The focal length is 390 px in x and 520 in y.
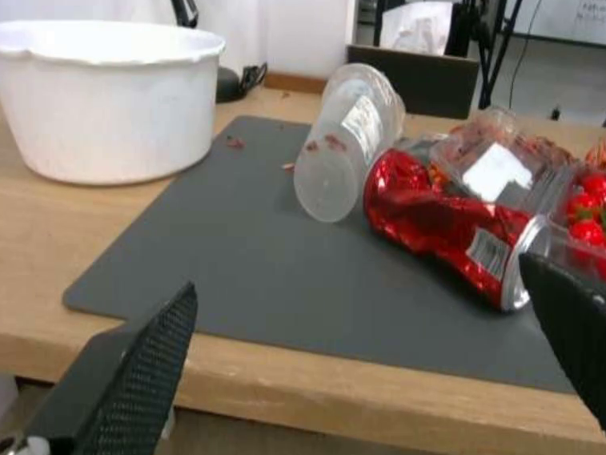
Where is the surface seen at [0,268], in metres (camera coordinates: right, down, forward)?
(-0.204, 0.021, 0.272)

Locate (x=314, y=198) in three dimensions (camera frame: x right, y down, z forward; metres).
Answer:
(0.010, -0.019, 0.343)

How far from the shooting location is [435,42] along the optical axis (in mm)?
699

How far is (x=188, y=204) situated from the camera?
35.8cm

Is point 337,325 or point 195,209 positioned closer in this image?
point 337,325

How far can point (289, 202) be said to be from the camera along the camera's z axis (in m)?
0.377

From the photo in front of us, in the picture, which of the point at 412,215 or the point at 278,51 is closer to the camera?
the point at 412,215

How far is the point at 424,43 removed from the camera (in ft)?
2.299

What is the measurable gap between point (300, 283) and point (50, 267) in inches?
6.80

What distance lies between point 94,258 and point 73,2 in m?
0.718

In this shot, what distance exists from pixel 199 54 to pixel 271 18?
41.0 centimetres

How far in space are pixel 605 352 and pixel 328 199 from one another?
0.267 metres

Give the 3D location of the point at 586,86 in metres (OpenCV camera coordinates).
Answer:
(1.909, -0.716, 2.553)

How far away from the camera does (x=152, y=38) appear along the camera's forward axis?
0.515 m

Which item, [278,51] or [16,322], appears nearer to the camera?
[16,322]

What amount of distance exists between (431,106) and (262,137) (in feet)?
1.108

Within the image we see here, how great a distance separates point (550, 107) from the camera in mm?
2635

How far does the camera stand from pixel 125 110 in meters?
0.347

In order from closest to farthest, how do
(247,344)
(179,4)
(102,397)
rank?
1. (102,397)
2. (247,344)
3. (179,4)

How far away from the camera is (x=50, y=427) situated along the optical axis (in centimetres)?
7.0

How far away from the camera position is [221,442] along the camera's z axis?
1.113 metres

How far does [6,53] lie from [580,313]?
1.288ft

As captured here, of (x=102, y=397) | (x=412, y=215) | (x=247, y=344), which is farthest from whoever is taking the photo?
(x=412, y=215)
